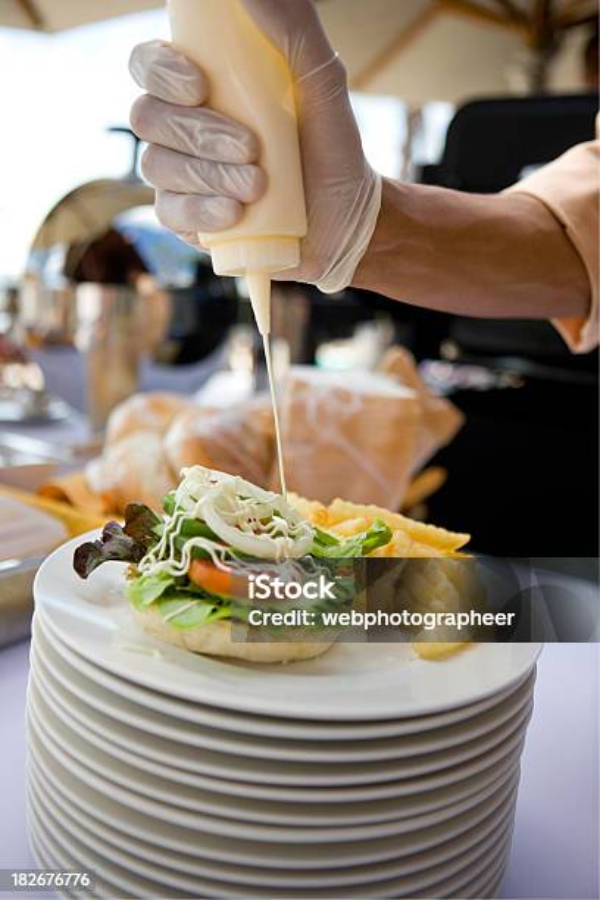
Q: the bottle nozzle at 261,299, width
A: That'd be about 0.5 inches.
Q: will need to grip the metal container at 109,346, how wide is it
A: Probably around 3.1 inches.
Q: Do you think the white plate at 268,687 or the open-faced sandwich at 218,561 is bigger in real life?
A: I'd go with the white plate.
Q: bigger one? the metal container at 109,346 vs the bread bun at 224,641
A: That would be the metal container.
Q: Range to the bottle nozzle at 261,299?
A: Roughly 31.7 inches.
Q: Depth reading at the french fry at 399,525?
A: About 30.6 inches.
